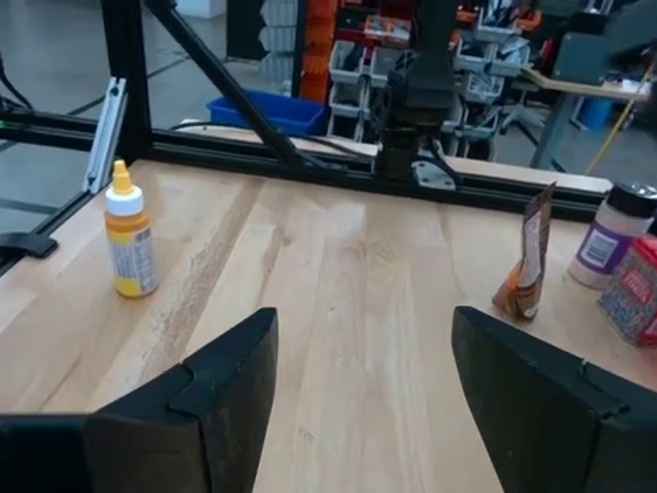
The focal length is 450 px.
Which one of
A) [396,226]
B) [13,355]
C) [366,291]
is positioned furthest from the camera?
[396,226]

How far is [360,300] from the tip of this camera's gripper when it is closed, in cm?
31.1

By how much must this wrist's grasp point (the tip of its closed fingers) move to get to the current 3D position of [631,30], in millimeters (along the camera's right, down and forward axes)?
(113, -106, 70)

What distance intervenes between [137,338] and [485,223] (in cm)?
43.5

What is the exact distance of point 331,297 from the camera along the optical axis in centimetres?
41.5

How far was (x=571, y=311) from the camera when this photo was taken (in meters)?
0.441

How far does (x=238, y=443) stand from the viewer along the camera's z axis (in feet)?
0.241

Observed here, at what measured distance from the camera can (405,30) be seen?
193.0 centimetres

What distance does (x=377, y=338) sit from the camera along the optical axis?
0.377 metres

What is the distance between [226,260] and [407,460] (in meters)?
0.253

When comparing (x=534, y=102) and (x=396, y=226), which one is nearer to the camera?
(x=396, y=226)

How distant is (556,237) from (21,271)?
598 mm

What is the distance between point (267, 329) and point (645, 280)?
16.79 inches

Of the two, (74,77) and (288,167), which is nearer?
(288,167)

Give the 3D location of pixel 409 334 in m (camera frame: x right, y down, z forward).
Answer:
(0.071, 0.077, 0.386)

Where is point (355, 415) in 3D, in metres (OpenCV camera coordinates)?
(0.019, 0.119, 0.310)

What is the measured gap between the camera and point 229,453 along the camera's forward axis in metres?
0.069

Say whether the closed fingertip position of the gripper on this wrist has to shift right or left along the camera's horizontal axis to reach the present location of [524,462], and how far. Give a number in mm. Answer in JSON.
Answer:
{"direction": "right", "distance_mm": 25}

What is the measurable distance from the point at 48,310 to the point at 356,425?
0.264 m

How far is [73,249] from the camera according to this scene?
16.86 inches

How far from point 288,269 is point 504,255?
0.837 feet

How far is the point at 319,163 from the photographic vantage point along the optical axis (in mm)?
613

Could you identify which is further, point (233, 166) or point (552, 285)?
point (233, 166)

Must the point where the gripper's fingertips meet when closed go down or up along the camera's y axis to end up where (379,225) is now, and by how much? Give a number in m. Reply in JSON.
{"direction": "up", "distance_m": 0.045}

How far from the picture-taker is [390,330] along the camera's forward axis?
1.274 ft

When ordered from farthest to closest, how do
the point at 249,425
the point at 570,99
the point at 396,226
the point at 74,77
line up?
the point at 74,77 > the point at 570,99 > the point at 396,226 > the point at 249,425

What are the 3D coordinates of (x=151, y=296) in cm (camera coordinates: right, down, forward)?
(-15.6, 4.4, 38.6)
